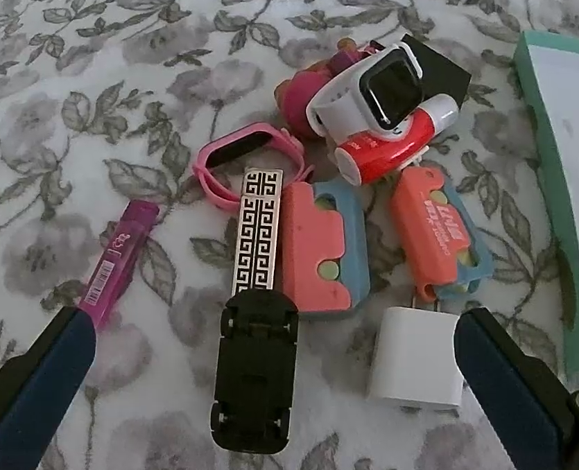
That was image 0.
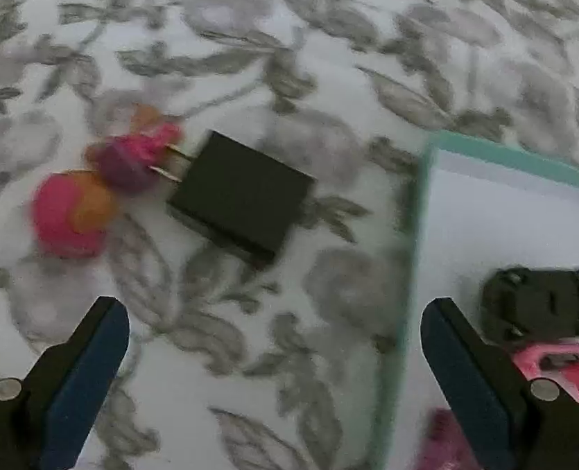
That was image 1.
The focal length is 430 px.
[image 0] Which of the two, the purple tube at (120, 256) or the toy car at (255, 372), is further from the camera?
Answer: Out of the purple tube at (120, 256) and the toy car at (255, 372), the one further from the camera is the purple tube.
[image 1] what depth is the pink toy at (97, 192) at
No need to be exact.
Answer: The pink toy at (97, 192) sits 0.16 metres from the camera.
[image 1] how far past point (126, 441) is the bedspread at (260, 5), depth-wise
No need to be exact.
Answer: Measured from the camera, the bedspread at (260, 5) sits behind point (126, 441) by 0.07 metres.
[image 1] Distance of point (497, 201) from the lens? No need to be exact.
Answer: The camera sees point (497, 201) at a depth of 0.21 metres.
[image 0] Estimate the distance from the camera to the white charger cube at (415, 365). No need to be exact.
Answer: The white charger cube at (415, 365) sits 0.17 metres from the camera.
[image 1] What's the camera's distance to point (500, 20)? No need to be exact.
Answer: Along the camera's viewing axis, point (500, 20) is 0.25 metres out.
